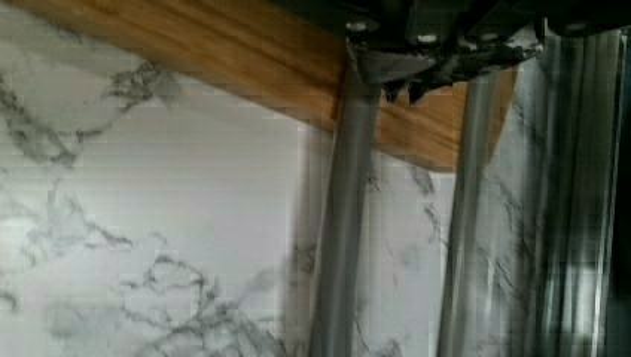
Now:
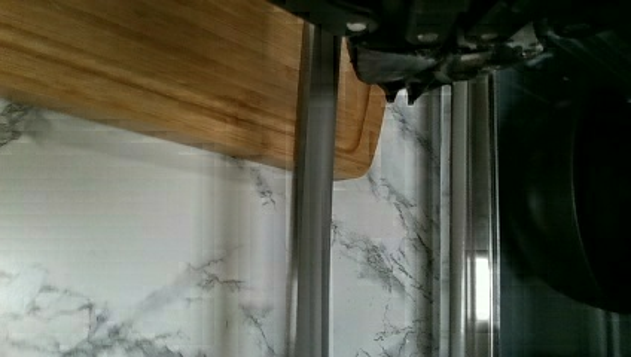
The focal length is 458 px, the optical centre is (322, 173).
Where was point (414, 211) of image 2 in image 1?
[521, 215]
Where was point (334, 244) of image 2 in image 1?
[436, 241]
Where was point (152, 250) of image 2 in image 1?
[264, 230]
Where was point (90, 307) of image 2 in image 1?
[201, 282]
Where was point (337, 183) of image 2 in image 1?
[445, 176]
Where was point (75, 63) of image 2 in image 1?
[213, 25]
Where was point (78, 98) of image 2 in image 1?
[214, 64]
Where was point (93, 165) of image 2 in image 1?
[216, 136]
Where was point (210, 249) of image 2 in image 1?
[318, 234]
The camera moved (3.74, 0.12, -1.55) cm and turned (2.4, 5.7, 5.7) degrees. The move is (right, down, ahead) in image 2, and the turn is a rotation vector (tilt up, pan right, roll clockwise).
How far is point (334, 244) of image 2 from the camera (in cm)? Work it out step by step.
Same point in image 1: (436, 241)
Lens distortion: small
Without the rotation = (436, 241) rotated by (-2.4, -5.7, -5.7) degrees = (396, 250)
Parallax in x = 396 - 334 = 62 px
Pixels from centre = 396 - 322 = 74 px
Depth = (focal length * move right - pixels from centre * move ahead) / parallax = (458 * 3.74 - 74 * (-1.55)) / 62 = (1712.92 - (-114.7)) / 62 = 1827.62 / 62 = 29.5 cm
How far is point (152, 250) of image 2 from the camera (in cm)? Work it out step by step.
Same point in image 1: (264, 230)
Lens distortion: small
Without the rotation = (264, 230) rotated by (-2.4, -5.7, -5.7) degrees = (224, 259)
Parallax in x = 224 - 152 = 72 px
Pixels from centre = 224 - 322 = -98 px
Depth = (focal length * move right - pixels from centre * move ahead) / parallax = (458 * 3.74 - (-98) * (-1.55)) / 72 = (1712.92 - 151.9) / 72 = 1561.02 / 72 = 21.7 cm
